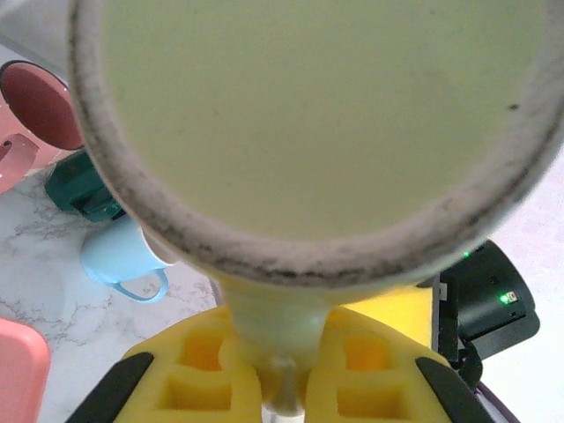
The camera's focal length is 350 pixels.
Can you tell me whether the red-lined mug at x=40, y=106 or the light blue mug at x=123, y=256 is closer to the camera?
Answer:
the red-lined mug
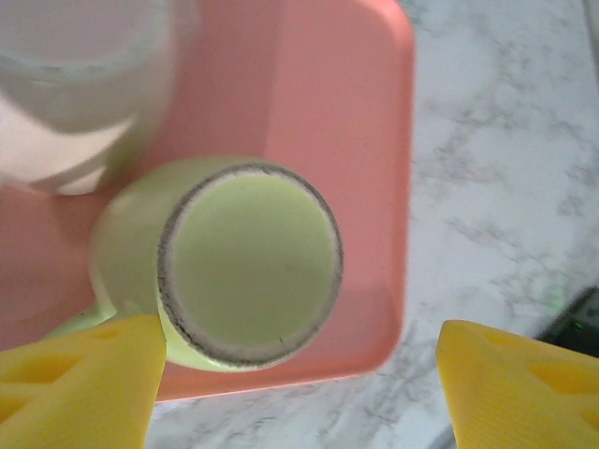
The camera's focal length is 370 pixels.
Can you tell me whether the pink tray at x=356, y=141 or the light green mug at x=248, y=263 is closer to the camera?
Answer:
the light green mug
